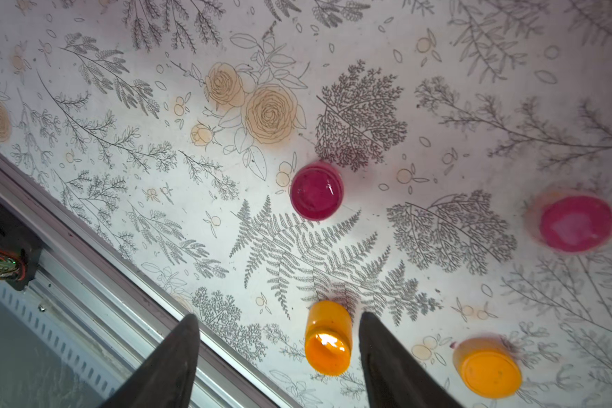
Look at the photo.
Prompt: Counting sideways only, which of the metal rail at (92, 251) or the orange lid at (487, 368) sits farther from the left side of the frame?
Response: the orange lid

Prompt: If the robot collected items in top-down order as shown in the photo, which of the orange jar at (329, 339) or the pink jar at (316, 191) would be collected later?
Response: the orange jar

Prompt: Which half of a non-mirrored copy of this photo contains the metal rail at (92, 251), right or left?
Response: left

Prompt: Is the x-value of the orange jar at (329, 339) larger than that of the orange lid at (487, 368) in the image?
Response: no

Prompt: If objects in the photo were listed from top to bottom, which of the pink jar at (316, 191) or the orange lid at (487, 368) would come later?
Response: the orange lid

